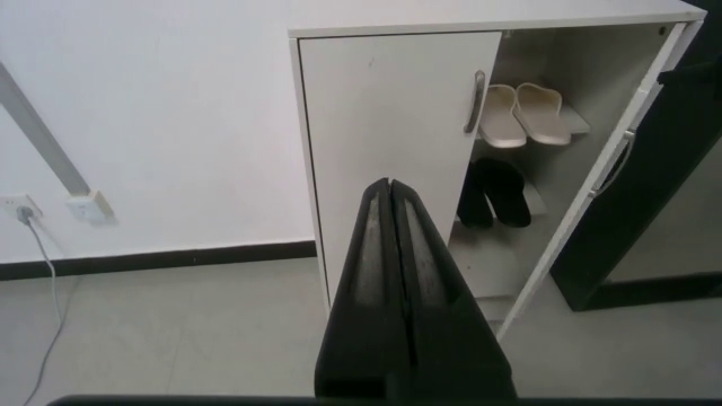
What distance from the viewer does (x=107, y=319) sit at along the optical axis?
39.74 inches

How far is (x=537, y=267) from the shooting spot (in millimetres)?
815

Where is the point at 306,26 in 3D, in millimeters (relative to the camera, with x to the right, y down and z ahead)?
(-58, -201, 412)

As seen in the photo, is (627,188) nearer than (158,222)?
Yes

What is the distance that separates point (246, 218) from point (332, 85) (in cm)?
63.8

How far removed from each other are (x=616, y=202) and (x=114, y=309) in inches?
51.47

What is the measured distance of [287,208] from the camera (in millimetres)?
998

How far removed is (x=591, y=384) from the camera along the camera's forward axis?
35.91 inches

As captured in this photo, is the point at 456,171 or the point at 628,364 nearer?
the point at 456,171

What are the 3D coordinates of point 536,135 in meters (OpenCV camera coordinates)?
(0.296, -0.118, 0.612)

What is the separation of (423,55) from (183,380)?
3.005ft

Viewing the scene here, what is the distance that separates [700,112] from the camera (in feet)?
2.043

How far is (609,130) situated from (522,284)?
0.450 metres

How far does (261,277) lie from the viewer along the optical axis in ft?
3.584

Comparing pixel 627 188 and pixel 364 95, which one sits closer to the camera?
pixel 364 95

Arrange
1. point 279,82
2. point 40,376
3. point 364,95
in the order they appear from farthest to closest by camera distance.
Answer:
point 40,376, point 279,82, point 364,95

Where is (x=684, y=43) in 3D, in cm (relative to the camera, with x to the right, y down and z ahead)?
(43.0, -21.5, 48.3)

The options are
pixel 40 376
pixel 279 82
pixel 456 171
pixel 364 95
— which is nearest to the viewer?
pixel 364 95

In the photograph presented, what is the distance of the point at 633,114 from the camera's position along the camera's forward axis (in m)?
0.552

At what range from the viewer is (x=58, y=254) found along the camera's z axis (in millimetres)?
1038

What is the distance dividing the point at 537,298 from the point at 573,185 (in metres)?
0.473

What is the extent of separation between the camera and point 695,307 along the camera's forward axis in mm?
1064

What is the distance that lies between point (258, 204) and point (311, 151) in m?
0.502
